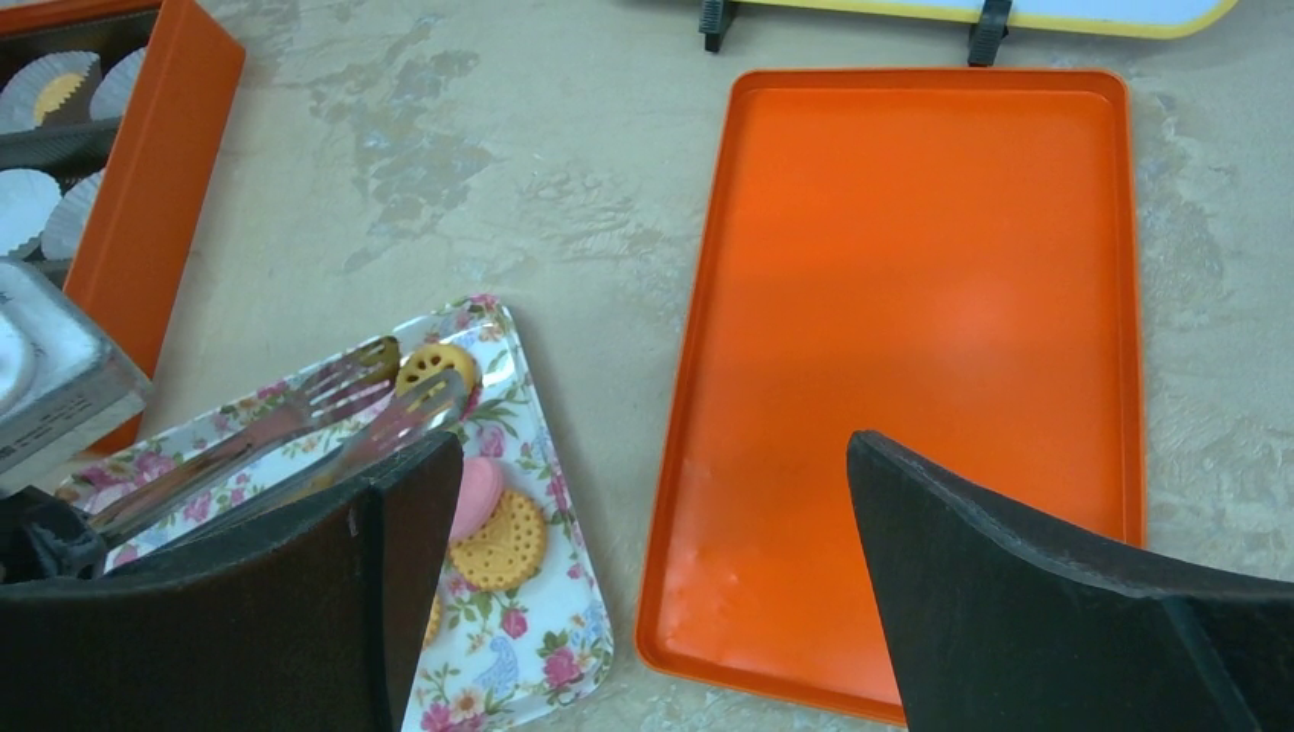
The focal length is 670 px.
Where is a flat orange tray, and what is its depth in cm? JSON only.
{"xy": [916, 305], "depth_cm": 32.4}
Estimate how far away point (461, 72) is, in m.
0.439
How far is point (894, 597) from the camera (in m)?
0.120
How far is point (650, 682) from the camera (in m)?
0.295
